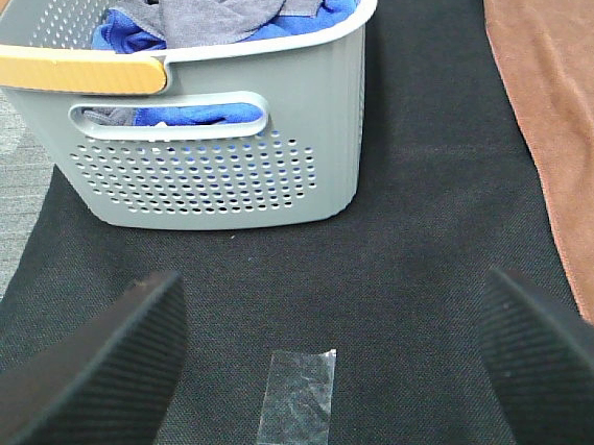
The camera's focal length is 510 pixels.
Operator: How much lateral travel brings the tool tip in line with the towel located at (590, 122)? I need it in centimetres. Return JSON. Use signs: + is right.
Robot: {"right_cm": 24.5}
Operator: fingertips to the towel located at (590, 122), forward component along the approach axis only? I need it in centimetres. Return JSON.
Robot: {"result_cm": 36.3}
